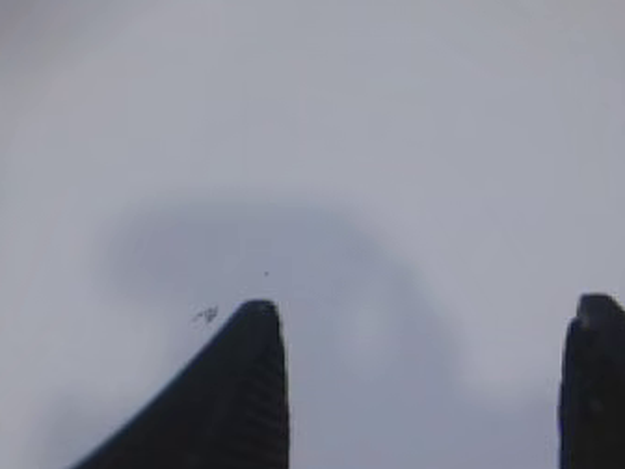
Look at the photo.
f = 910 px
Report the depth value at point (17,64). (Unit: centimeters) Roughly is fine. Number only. 37
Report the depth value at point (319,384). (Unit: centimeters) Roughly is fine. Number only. 32
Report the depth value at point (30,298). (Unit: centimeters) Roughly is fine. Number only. 33
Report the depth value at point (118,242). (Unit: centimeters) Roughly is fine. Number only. 34
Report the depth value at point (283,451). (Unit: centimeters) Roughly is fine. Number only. 12
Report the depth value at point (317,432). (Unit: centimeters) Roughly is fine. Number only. 31
